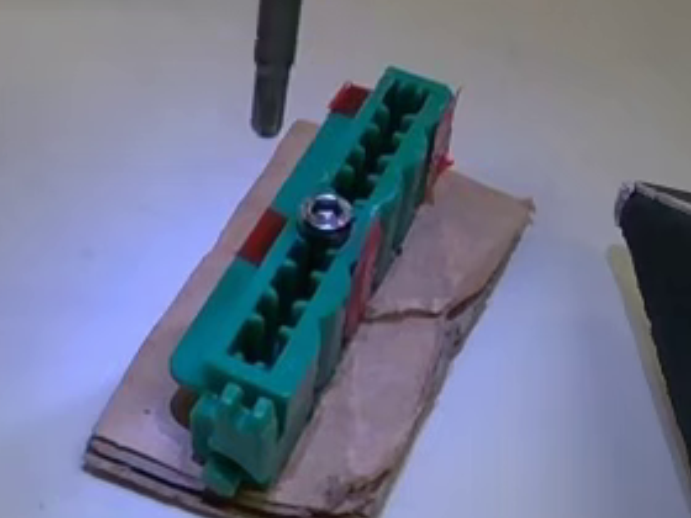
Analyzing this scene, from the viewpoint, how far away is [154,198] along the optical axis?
0.11 metres

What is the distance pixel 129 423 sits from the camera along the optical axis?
91mm

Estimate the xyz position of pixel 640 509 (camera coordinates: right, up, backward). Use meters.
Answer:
(0.026, -0.022, -0.093)

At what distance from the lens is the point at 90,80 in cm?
12.1

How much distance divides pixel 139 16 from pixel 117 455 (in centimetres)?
6.5

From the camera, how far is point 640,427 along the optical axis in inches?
3.85

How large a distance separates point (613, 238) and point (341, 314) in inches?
1.43

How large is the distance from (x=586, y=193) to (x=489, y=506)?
0.132ft

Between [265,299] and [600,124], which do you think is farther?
[600,124]

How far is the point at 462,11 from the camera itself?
0.13 meters

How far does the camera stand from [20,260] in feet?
0.34

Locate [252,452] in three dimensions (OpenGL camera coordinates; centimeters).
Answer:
(-0.8, -1.6, -8.5)

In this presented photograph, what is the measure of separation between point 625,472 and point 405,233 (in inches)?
1.27

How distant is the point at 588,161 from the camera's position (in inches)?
4.64

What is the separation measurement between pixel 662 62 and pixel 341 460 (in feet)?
0.23

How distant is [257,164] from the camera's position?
0.11 meters

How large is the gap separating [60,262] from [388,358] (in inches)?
1.44

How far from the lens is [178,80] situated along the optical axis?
4.81 inches

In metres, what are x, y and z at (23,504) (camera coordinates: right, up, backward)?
(-0.029, -0.022, -0.087)
